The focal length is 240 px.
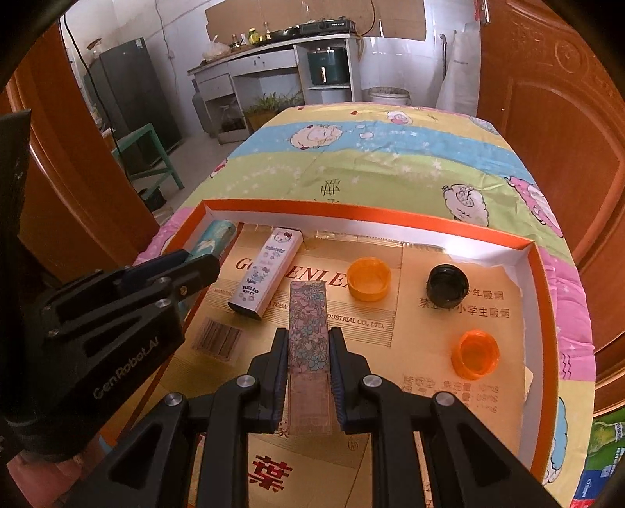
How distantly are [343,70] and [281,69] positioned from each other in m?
0.473

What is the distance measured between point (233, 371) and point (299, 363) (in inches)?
2.43

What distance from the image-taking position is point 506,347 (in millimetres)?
116

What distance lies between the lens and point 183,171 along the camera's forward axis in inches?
64.06

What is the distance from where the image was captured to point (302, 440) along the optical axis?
110 mm

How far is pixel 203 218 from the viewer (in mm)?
218

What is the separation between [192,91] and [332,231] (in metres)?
2.612

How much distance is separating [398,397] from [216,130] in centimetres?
222.4

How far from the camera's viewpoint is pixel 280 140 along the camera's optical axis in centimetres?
35.5

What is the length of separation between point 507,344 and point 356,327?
4.38 inches

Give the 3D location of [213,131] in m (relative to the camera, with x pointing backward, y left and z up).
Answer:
(-1.722, 0.853, 1.242)

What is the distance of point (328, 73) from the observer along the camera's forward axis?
117.2 cm

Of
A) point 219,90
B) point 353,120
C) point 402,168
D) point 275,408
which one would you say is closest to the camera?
point 275,408

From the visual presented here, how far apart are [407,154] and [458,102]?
1.194 m

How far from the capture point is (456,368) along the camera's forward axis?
116 mm

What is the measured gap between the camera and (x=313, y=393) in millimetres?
100

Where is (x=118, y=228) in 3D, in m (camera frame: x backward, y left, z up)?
(-0.214, 0.229, 0.054)

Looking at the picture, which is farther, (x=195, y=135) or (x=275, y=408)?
(x=195, y=135)

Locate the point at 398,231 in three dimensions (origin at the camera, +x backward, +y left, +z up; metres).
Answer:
(-0.173, -0.068, 0.032)

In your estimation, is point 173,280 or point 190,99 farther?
point 190,99

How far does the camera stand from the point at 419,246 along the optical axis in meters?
0.176

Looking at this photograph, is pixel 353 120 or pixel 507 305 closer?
pixel 507 305

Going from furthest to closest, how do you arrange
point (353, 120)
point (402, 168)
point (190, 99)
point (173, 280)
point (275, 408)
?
point (190, 99) → point (353, 120) → point (402, 168) → point (173, 280) → point (275, 408)
